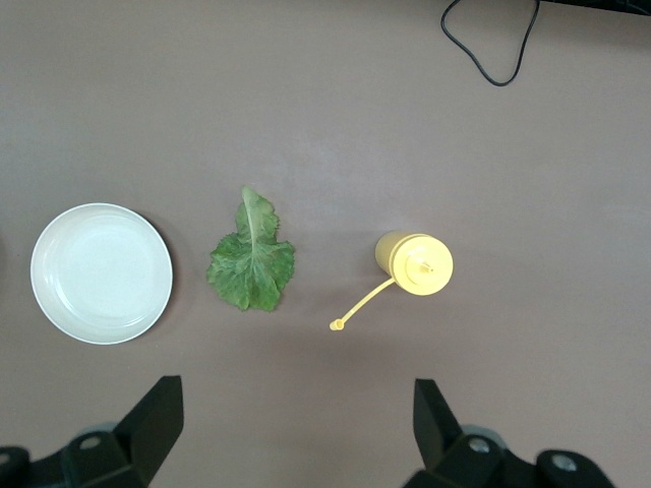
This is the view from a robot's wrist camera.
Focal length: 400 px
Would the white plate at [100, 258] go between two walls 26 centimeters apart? Yes.
